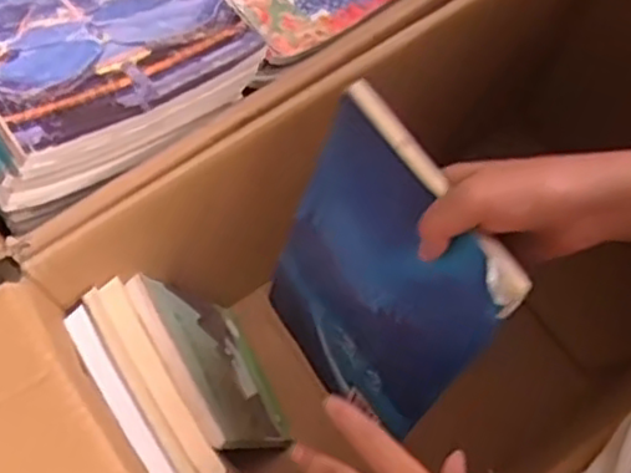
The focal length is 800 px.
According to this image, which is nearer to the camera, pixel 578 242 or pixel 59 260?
pixel 578 242

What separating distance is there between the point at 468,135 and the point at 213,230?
28.5cm

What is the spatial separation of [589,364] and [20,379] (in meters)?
0.56

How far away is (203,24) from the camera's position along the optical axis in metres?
0.58

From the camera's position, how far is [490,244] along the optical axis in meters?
0.41

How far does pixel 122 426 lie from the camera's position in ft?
1.79

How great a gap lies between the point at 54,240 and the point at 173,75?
0.451 ft

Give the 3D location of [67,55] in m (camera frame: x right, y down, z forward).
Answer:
(-0.168, -0.123, 0.545)

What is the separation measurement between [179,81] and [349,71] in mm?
118

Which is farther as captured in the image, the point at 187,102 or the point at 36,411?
the point at 187,102

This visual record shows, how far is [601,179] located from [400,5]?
27.9 cm

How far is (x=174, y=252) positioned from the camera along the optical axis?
25.99 inches

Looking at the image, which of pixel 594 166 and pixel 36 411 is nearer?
pixel 594 166

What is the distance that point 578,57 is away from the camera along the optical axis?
700 mm

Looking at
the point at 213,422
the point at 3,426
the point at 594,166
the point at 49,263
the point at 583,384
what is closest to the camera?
the point at 594,166

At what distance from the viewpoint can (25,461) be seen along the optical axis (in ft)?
1.52

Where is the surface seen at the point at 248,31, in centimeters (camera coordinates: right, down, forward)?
(-4.8, -14.7, 57.4)

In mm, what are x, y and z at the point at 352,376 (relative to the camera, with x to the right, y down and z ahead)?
(26, 97, 551)

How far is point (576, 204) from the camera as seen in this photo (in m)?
0.39

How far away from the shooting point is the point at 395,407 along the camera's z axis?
517 millimetres

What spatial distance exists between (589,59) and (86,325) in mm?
476

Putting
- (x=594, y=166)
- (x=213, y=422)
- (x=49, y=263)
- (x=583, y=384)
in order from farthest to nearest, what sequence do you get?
(x=583, y=384), (x=213, y=422), (x=49, y=263), (x=594, y=166)

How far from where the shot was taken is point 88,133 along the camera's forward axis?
516mm
